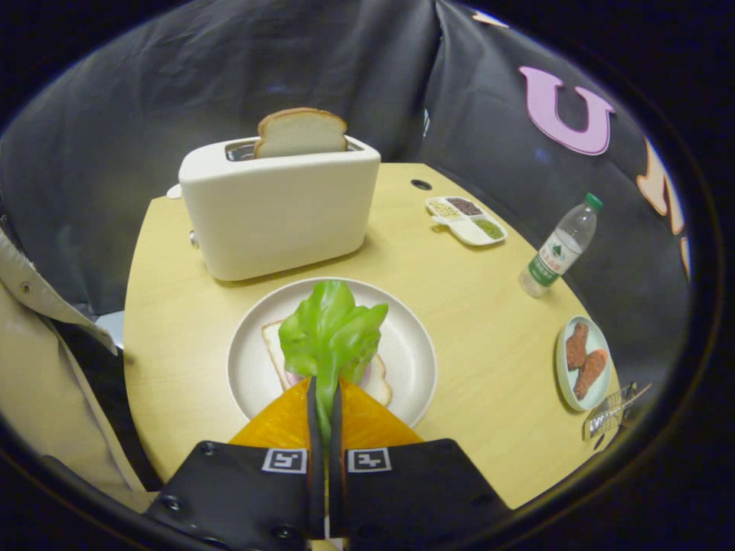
The z-distance from the camera to the round white plate seen at (407, 345) is 25.1 cm.
From the camera's viewpoint, the closer of the point at (148, 327) and the round wooden table seen at (476, 306) is the point at (148, 327).
The range from the camera to the white toaster seen at (276, 207) is 21.3 cm.
